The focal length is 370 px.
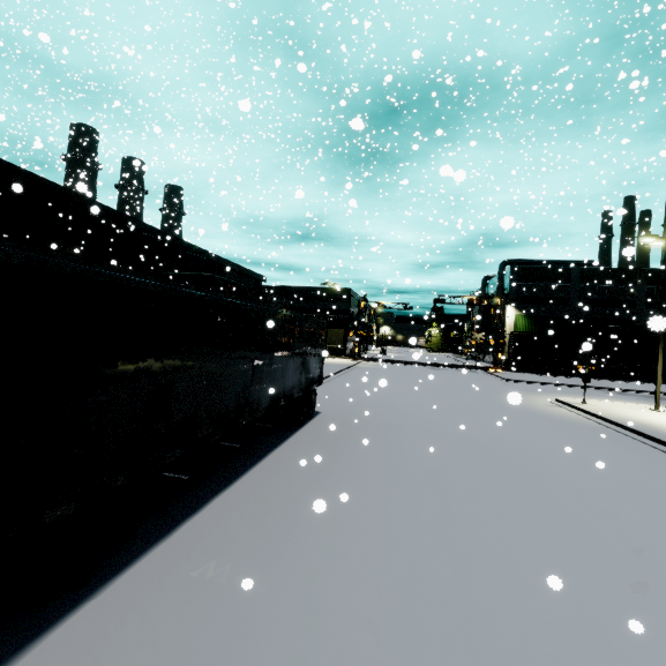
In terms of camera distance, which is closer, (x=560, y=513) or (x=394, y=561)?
(x=394, y=561)

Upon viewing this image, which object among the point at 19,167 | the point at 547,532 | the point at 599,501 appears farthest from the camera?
the point at 19,167

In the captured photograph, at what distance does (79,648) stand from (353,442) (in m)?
8.74

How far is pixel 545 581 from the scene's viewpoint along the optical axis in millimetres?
5439

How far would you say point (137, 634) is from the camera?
3913mm

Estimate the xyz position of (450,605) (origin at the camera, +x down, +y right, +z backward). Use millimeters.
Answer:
(3491, 1494, -4761)

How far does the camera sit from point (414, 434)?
1338 centimetres

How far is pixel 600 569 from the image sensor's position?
5844mm

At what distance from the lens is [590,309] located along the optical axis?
172 feet

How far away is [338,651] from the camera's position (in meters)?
3.91

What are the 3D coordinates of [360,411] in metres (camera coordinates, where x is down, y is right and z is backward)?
(3.61, 1.23, -16.85)

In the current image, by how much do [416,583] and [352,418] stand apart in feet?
33.3

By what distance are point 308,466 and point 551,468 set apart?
696cm

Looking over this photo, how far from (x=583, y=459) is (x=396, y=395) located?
11.5 m

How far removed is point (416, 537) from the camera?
250 inches

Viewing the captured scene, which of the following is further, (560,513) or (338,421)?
(338,421)

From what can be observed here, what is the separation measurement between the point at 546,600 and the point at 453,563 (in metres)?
1.22

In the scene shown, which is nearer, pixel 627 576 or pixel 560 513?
pixel 627 576

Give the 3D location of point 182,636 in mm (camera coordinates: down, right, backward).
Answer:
(3283, -1625, -3935)

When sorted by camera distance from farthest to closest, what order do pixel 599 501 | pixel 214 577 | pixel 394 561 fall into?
1. pixel 599 501
2. pixel 394 561
3. pixel 214 577

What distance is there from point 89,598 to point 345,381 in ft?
77.7

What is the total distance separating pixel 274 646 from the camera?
3.90 meters

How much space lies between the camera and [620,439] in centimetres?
1499
